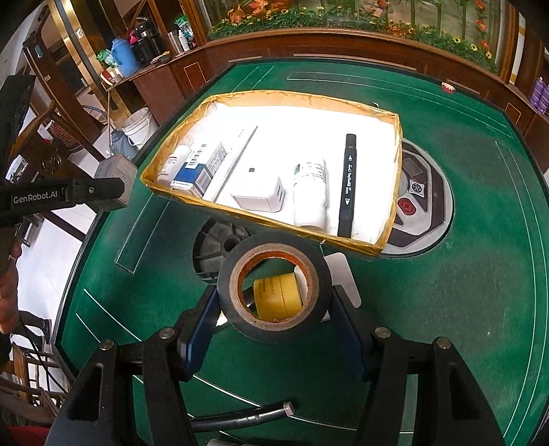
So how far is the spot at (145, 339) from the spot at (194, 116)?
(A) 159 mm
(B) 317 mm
(B) 317 mm
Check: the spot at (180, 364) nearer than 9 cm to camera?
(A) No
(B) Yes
(B) Yes
